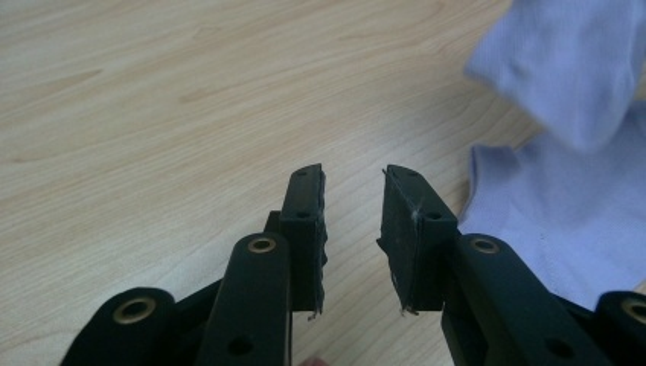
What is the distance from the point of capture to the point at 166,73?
8.42 inches

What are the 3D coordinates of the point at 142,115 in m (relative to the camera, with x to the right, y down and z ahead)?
(-0.107, -0.040, 0.195)

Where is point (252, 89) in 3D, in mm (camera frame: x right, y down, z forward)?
(-45, -59, 208)

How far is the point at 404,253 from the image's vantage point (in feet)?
0.269

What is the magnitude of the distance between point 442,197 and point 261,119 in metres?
0.110

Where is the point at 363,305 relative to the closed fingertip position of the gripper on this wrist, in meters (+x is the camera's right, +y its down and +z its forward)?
(0.008, 0.045, 0.027)

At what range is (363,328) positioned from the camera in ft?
0.445

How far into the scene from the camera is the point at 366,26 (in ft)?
0.805

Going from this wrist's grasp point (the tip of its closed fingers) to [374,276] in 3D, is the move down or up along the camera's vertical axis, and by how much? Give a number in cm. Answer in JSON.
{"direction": "down", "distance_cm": 3.4}

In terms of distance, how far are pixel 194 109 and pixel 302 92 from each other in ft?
0.217

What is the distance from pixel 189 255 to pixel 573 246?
17.7 cm

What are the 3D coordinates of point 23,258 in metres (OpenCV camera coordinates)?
(-0.135, 0.034, 0.148)

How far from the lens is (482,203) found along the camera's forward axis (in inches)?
5.99

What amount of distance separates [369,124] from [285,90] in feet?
0.188

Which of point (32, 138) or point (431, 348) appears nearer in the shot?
point (431, 348)

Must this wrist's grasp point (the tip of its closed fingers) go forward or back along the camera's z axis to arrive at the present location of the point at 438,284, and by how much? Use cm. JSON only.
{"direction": "back", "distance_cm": 3.6}

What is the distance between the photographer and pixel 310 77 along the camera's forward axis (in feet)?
0.705

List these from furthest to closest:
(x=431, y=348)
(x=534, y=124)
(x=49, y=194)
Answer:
(x=534, y=124), (x=49, y=194), (x=431, y=348)

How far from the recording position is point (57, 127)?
18.8cm

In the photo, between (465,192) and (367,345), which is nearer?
(367,345)

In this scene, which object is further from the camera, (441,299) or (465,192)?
(465,192)

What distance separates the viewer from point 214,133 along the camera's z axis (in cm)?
18.9

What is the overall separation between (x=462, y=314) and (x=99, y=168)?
18.5 cm

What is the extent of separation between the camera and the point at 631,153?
0.592 ft

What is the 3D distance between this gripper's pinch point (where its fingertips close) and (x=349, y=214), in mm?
50

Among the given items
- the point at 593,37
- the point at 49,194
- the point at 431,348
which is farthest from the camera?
the point at 49,194

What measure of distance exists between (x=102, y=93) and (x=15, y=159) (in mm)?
58
